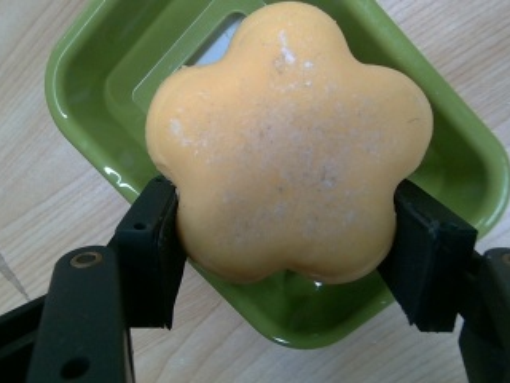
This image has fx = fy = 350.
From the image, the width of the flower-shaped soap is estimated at 63 mm.
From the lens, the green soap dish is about 119 mm away.
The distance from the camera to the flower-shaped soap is 73 mm.
